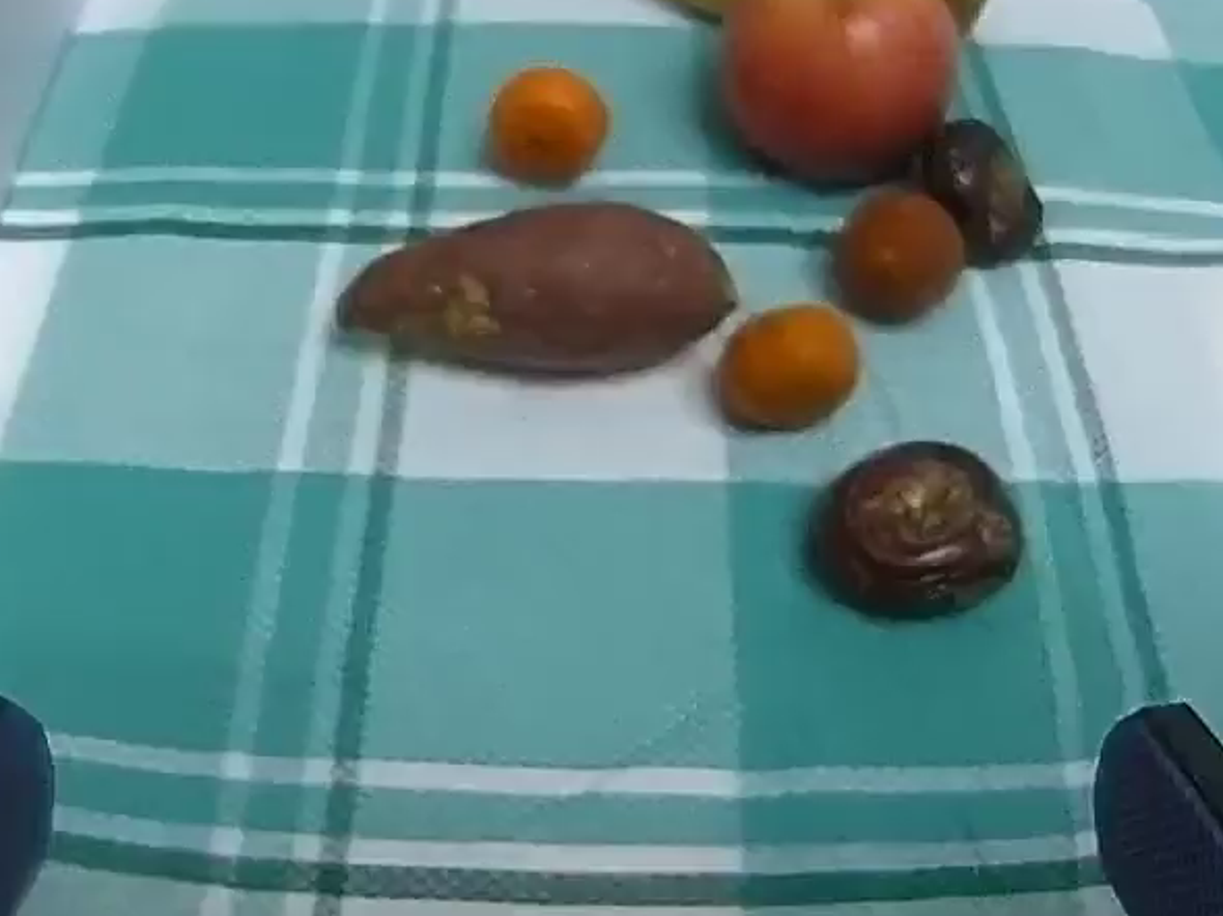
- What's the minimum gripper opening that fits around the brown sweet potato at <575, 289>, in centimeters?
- 3.9cm.
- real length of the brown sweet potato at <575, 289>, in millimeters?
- 91mm.
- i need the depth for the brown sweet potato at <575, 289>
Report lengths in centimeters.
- 29.1cm.
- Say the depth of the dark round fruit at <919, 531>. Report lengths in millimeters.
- 257mm.
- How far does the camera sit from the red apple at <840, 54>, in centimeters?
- 32.4cm.
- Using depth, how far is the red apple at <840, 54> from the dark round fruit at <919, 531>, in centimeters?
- 13.2cm.
